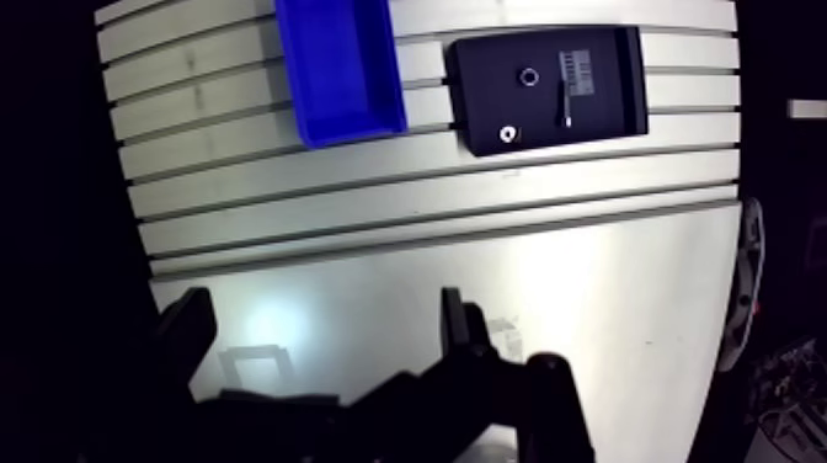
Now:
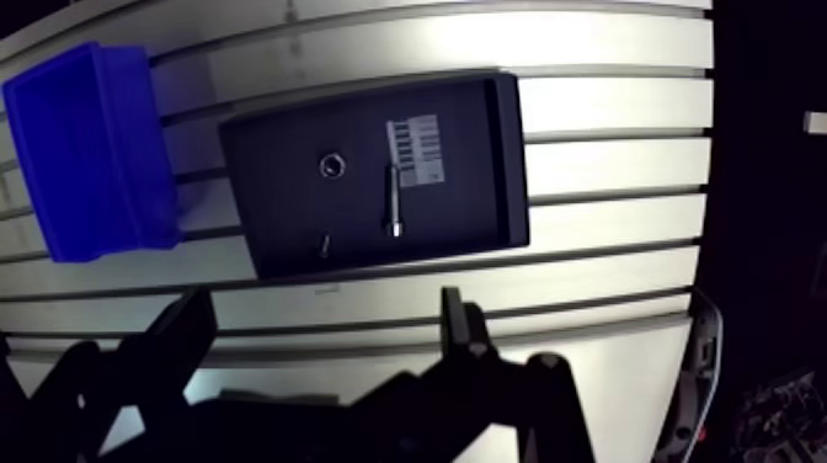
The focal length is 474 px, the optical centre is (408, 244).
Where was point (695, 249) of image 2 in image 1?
[737, 151]
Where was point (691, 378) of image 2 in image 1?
[744, 253]
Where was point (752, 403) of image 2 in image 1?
[762, 370]
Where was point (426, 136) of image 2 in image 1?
[583, 63]
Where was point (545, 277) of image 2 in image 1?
[651, 165]
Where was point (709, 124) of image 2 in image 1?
[737, 66]
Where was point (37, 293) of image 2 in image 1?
[212, 203]
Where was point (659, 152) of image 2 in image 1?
[710, 82]
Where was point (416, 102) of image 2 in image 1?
[577, 40]
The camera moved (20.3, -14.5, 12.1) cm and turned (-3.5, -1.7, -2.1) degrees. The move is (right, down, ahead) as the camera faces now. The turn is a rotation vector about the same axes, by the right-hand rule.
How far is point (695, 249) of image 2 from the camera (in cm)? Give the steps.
Same point in image 1: (737, 151)
Lens distortion: too large to triangulate
Depth: about 37.4 cm
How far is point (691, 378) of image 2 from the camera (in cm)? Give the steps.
Same point in image 1: (744, 253)
Lens distortion: too large to triangulate
Depth: about 42.8 cm
